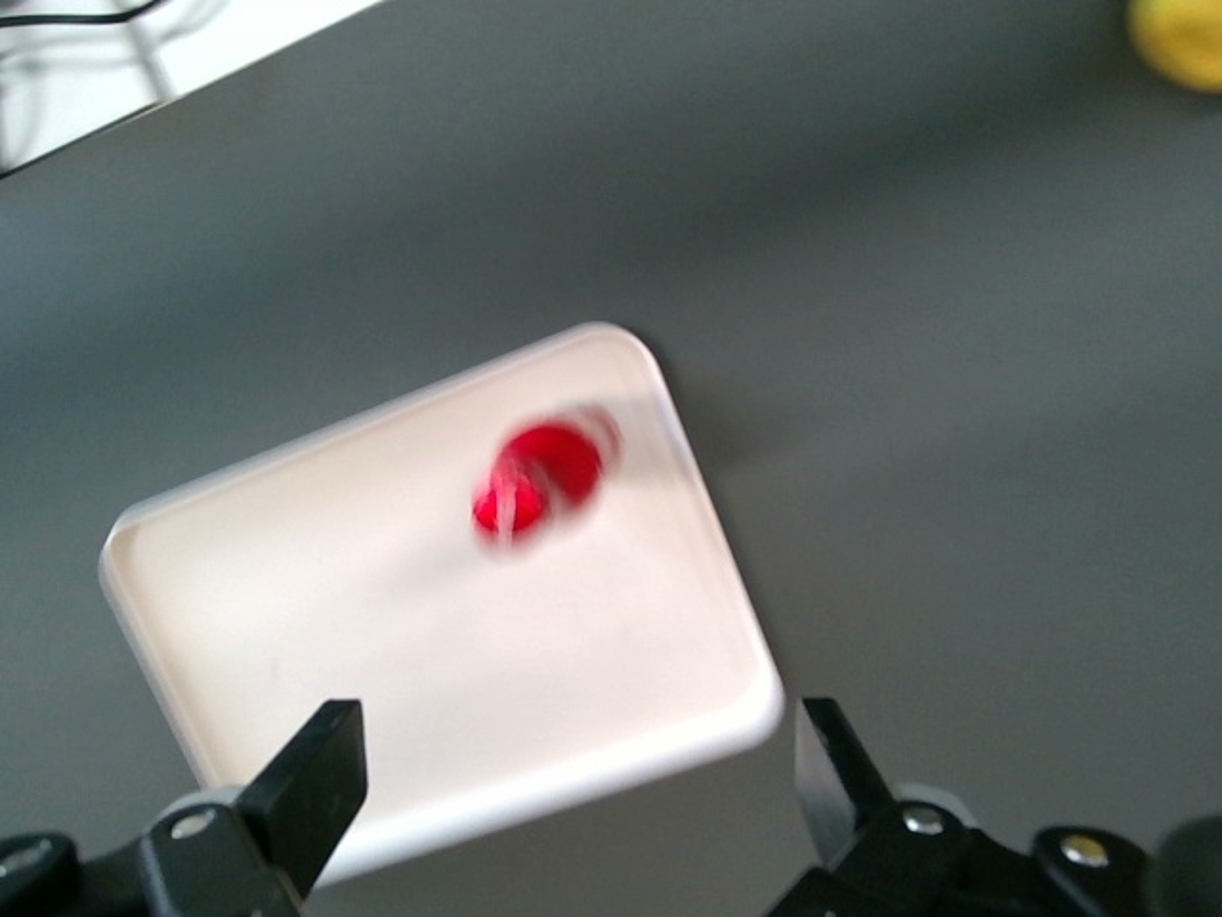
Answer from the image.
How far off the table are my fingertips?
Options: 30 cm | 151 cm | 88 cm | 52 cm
30 cm

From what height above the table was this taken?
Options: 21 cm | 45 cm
45 cm

